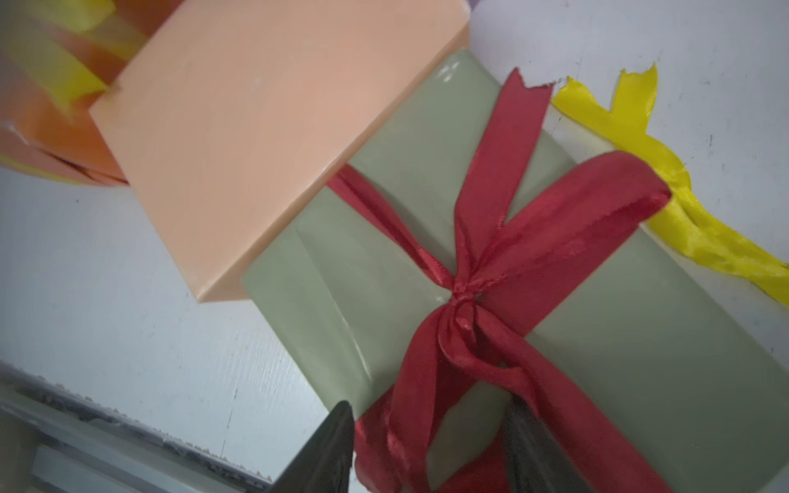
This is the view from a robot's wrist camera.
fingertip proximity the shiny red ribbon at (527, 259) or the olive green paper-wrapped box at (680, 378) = shiny red ribbon
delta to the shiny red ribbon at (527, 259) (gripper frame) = right by 3.6 cm, up by 4.4 cm, forward by 2.3 cm
